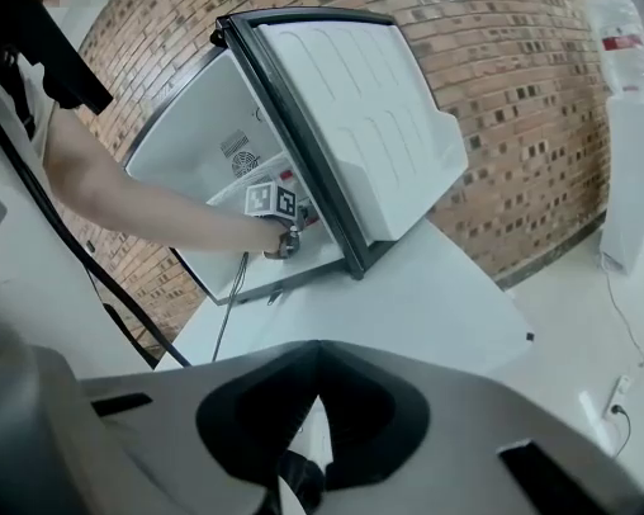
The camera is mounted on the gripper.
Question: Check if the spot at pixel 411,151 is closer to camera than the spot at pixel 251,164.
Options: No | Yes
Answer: Yes

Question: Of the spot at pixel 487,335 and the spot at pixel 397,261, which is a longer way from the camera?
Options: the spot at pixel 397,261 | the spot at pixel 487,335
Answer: the spot at pixel 397,261

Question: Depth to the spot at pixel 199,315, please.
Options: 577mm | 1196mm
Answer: 577mm

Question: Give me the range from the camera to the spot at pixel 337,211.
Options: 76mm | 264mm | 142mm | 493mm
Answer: 264mm

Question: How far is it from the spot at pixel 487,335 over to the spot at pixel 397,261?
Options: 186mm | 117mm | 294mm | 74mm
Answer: 186mm

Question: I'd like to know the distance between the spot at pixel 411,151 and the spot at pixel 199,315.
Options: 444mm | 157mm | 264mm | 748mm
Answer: 748mm

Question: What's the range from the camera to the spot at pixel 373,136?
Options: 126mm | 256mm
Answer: 256mm

